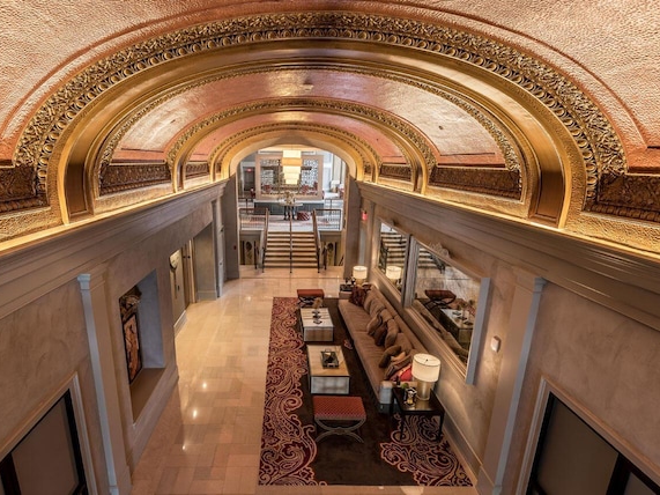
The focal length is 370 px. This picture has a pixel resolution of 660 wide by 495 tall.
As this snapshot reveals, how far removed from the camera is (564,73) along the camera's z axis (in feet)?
9.94

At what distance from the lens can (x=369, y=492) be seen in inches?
204

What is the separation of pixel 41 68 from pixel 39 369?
254 cm

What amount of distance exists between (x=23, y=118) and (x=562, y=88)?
4.45m

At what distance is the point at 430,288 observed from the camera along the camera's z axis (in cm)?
790

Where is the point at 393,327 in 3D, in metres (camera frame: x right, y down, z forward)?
(1.36, 1.72, 8.04)

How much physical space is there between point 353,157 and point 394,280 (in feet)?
16.7

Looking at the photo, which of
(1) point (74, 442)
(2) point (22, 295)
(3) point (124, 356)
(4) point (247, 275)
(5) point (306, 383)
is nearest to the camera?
(2) point (22, 295)

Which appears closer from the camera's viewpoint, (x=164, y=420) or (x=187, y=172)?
(x=164, y=420)

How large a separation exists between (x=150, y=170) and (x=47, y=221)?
2806mm

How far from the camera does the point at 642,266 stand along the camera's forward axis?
2901 mm

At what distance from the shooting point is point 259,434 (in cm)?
612

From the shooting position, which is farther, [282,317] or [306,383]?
[282,317]

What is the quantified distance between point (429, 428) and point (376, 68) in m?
5.76

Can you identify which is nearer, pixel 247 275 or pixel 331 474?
pixel 331 474

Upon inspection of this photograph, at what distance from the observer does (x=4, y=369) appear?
9.41 feet

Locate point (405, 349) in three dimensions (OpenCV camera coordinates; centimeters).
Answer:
(144, 197, 721)

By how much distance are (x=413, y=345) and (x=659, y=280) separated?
5.00 meters

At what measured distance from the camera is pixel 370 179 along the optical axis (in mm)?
11775

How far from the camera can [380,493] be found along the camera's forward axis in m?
5.16

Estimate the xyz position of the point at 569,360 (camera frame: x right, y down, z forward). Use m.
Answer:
(2.37, 1.12, 3.78)

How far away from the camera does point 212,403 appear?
686 cm

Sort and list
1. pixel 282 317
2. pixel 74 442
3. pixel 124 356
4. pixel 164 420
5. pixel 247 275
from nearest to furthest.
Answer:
pixel 74 442 < pixel 124 356 < pixel 164 420 < pixel 282 317 < pixel 247 275
